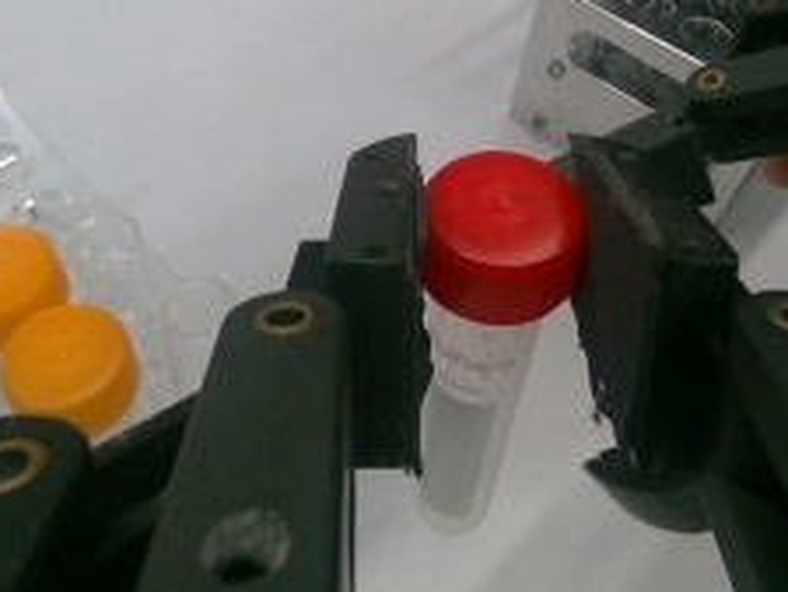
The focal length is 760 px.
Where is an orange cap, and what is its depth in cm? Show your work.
Position in the image: (68, 366)
Edge pixels: (8, 343), (134, 383)
Size in the image = sqrt((134 - 8)**2 + (383 - 343)**2) = 132 px
Real size ~ 2.1 cm
Depth = focal length * real size / size in the image = 760 * 2.1 / 132 = 12.1 cm
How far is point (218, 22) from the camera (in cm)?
37.3
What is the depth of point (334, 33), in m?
0.376
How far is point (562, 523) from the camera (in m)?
0.231
